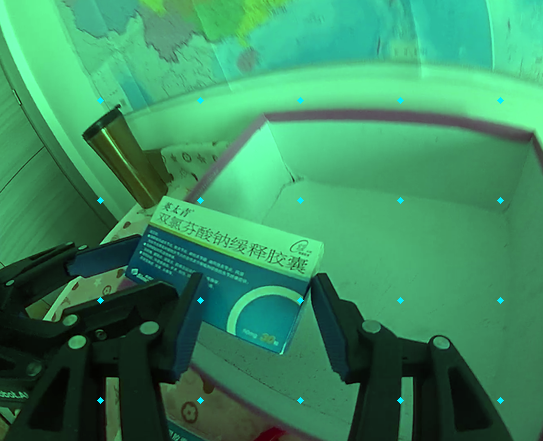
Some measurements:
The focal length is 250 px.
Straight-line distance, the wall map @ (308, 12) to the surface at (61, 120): 1.290 metres.
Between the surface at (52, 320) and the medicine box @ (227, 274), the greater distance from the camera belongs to the surface at (52, 320).
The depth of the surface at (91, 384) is 0.049 metres.
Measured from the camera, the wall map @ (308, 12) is 0.187 metres away.
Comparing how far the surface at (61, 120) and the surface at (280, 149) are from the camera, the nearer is the surface at (280, 149).
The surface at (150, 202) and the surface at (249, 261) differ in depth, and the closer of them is the surface at (249, 261).
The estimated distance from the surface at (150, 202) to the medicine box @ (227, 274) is 0.389 metres.
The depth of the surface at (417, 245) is 0.218 metres.
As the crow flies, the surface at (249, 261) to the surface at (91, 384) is 0.093 metres.
